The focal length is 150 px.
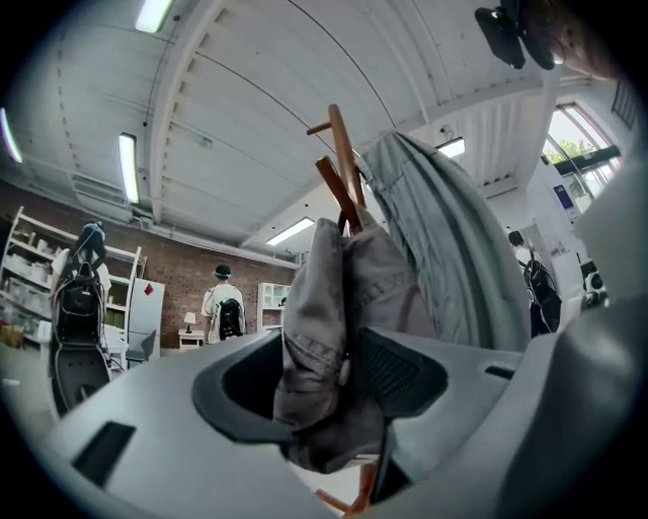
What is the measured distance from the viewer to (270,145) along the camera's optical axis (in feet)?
4.845

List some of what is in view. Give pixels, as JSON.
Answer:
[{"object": "dark garment", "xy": [324, 305]}]

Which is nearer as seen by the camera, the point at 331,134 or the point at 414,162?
the point at 414,162

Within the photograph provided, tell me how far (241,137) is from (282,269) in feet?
11.902

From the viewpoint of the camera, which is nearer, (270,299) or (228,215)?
(228,215)

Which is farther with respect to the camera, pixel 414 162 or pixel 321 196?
pixel 321 196

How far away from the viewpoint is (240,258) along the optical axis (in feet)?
11.848

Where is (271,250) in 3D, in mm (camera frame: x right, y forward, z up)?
(-1488, 4168, 213)

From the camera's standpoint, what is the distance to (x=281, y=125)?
4.146 feet

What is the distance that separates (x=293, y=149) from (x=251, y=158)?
0.540 metres

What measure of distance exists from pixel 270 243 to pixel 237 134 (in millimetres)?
2081

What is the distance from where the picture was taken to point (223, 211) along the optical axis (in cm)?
245.9

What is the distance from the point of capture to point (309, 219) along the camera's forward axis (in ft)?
7.765

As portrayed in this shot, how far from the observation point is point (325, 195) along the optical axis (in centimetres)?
238.7

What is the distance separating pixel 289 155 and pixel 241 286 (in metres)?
3.112

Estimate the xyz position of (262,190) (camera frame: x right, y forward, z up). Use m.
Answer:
(-0.950, 2.139, 1.051)

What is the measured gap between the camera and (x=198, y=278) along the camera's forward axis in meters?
2.756

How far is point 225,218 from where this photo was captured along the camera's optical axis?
267.5 centimetres
